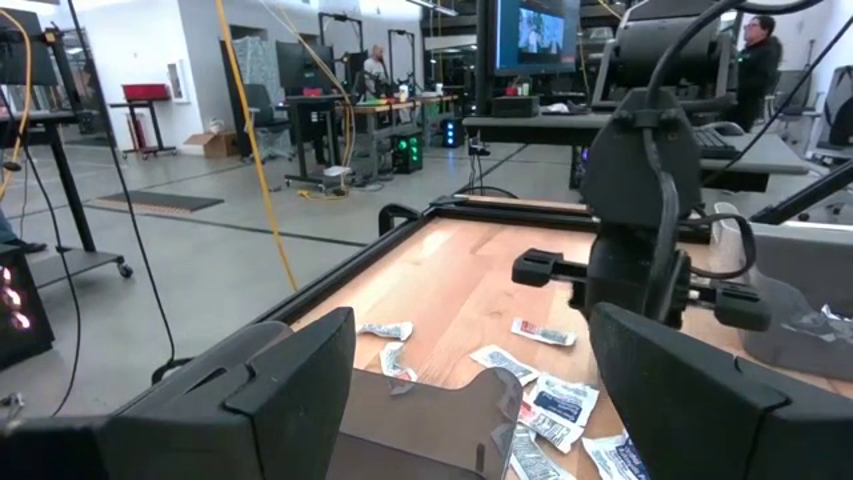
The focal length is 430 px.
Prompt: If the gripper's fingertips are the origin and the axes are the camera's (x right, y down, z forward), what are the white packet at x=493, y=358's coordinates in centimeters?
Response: (4.8, 8.5, 28.7)

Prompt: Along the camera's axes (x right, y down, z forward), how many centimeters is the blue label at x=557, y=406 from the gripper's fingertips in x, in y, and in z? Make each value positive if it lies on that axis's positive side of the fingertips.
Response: (8.9, 10.6, 22.4)

